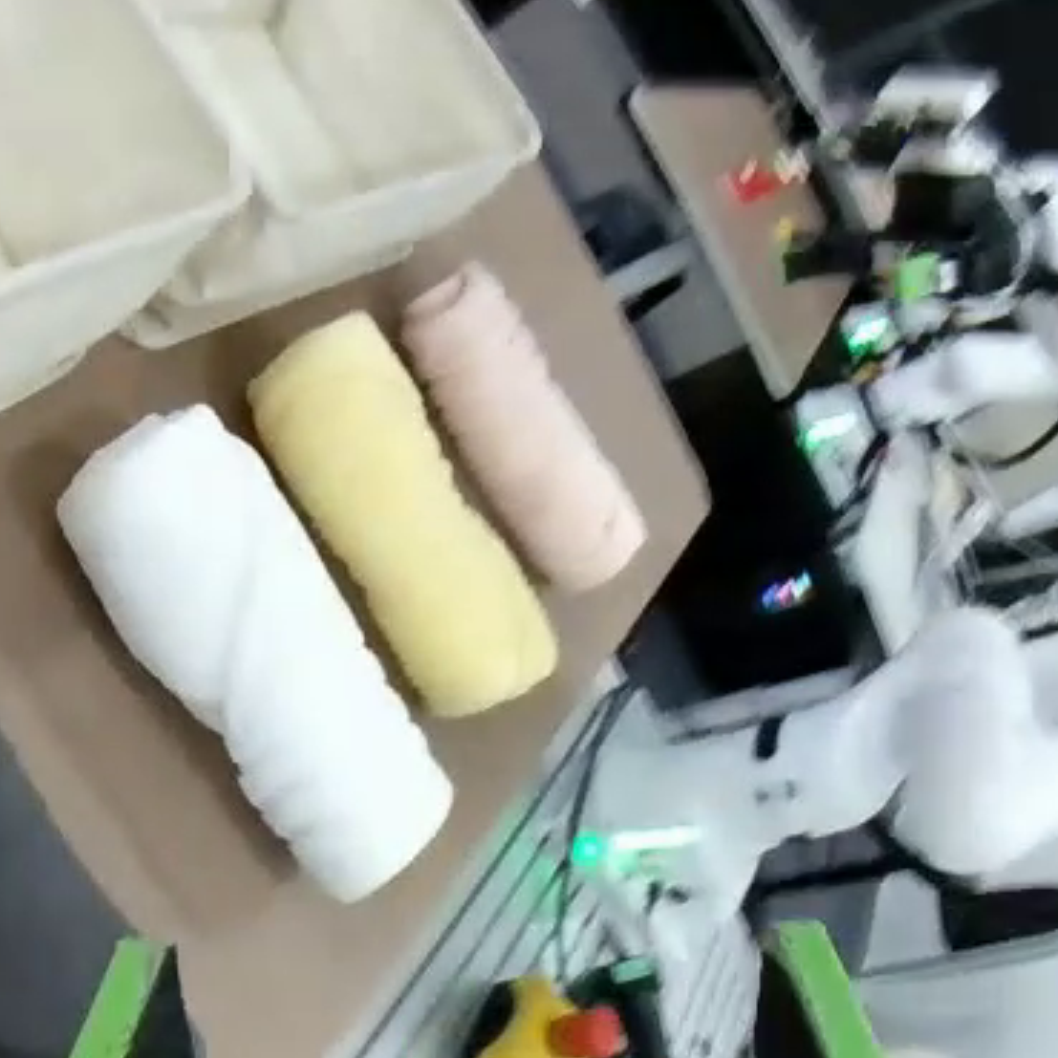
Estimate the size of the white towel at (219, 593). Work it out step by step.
Actual span ≈ 20.7 cm
Edge pixels: (122, 438), (394, 873)
Span in the image = √((394 - 122)² + (873 - 438)²) = 513 px
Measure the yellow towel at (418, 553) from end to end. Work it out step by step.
Actual span ≈ 20.7 cm
Edge pixels: (297, 343), (503, 701)
Span in the image = √((503 - 297)² + (701 - 343)²) = 413 px
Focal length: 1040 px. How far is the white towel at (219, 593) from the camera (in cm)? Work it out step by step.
Distance = focal length · actual span / span in the image = 1040 · 20.7 / 513 = 42.0 cm
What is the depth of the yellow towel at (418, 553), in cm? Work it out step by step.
Distance = focal length · actual span / span in the image = 1040 · 20.7 / 413 = 52.1 cm
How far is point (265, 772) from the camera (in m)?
0.42
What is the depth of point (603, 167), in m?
2.80
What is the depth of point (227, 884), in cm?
43.9
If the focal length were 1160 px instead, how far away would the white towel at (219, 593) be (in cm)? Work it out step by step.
Distance = focal length · actual span / span in the image = 1160 · 20.7 / 513 = 46.8 cm
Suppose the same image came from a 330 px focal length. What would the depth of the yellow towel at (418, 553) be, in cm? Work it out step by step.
Distance = focal length · actual span / span in the image = 330 · 20.7 / 413 = 16.5 cm
